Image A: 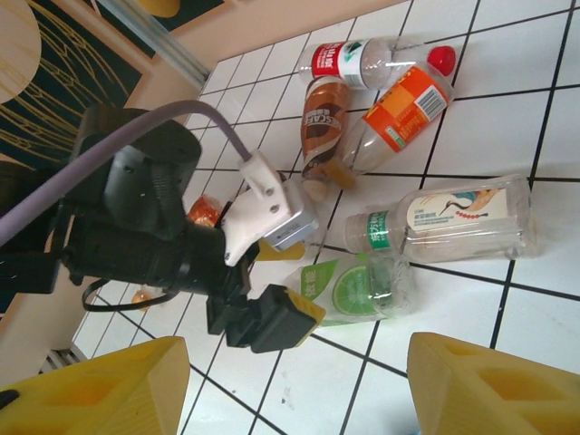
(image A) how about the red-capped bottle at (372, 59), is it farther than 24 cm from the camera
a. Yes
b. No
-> a.
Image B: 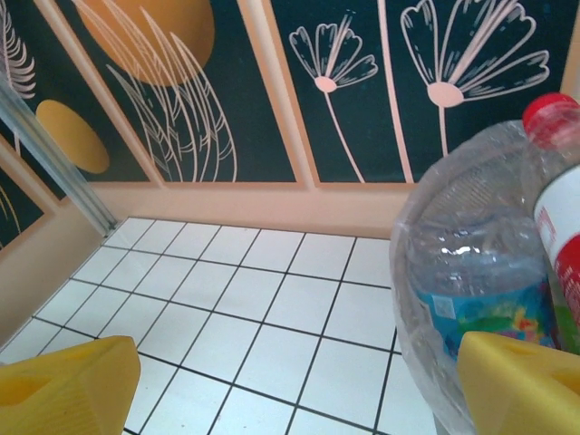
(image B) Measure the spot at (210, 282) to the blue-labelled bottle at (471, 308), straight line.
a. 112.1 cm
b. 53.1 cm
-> b.
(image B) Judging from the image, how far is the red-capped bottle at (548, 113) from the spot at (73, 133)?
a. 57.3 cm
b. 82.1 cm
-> b.
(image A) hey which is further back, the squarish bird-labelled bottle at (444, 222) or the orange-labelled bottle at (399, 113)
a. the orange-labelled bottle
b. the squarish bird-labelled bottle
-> a.
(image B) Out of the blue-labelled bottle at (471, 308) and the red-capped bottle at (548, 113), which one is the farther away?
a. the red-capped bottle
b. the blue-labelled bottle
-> a.
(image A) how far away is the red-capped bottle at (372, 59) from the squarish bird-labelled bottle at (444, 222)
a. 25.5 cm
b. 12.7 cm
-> a.
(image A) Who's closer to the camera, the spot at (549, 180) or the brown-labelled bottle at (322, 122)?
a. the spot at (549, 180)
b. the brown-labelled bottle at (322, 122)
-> a.
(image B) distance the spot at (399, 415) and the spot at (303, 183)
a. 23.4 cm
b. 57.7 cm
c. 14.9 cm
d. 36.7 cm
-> d.
